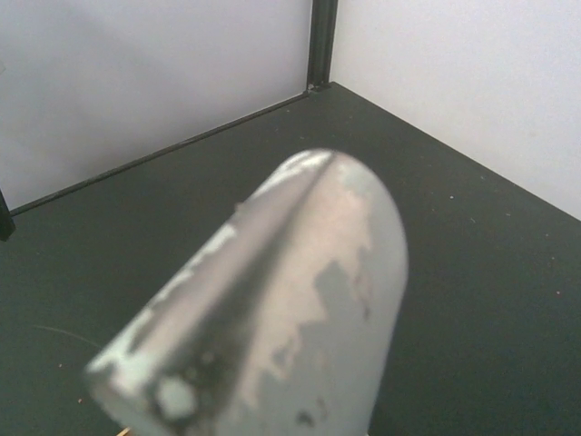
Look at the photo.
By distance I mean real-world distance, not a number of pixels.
The straight-line distance between point (221,84) and point (556,164) is 457 mm.
Comparing how far point (331,52) and point (457,131) are from the camera, the nearer is point (457,131).
Along the depth axis, point (238,136) lies beyond point (203,200) by 92 mm.
